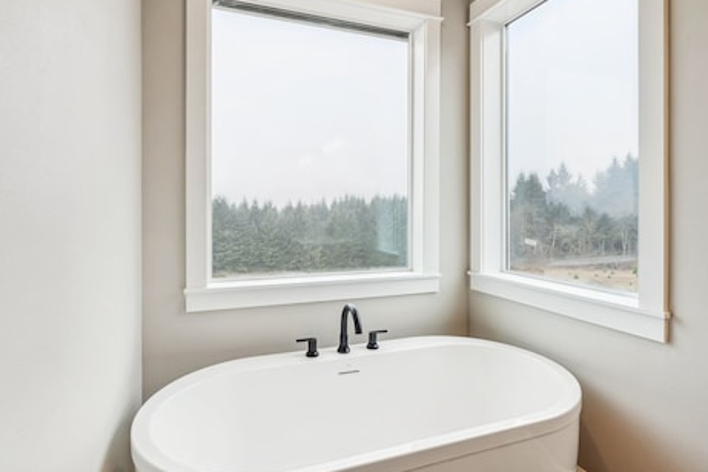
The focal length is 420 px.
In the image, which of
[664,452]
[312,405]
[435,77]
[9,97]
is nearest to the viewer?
[9,97]

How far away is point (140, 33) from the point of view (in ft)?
5.90

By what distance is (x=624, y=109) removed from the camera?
1713 millimetres

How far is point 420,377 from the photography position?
210cm

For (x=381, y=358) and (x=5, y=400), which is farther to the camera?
(x=381, y=358)

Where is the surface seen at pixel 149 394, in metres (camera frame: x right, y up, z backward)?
(-0.91, -0.70, -1.95)

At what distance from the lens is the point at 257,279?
2191mm

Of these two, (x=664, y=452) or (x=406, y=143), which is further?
(x=406, y=143)

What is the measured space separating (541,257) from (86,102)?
2.04 metres

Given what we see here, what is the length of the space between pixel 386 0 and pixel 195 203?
4.78 ft

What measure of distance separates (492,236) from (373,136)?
88 cm

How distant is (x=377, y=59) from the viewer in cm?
239

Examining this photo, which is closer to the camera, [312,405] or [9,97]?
[9,97]

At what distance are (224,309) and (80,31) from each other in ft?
4.31

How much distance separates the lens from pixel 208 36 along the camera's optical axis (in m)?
1.94

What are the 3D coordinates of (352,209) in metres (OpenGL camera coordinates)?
(-0.01, 0.15, -2.38)

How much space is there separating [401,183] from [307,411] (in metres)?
1.31

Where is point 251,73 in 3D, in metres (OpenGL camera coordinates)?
(-0.53, 0.84, -2.14)

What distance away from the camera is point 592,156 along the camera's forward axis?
1892 mm

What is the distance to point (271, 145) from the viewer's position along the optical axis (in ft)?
7.22

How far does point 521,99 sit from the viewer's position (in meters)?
2.28

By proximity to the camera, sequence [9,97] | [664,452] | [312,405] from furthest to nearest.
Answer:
[312,405]
[664,452]
[9,97]

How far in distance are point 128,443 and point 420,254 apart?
5.27 ft
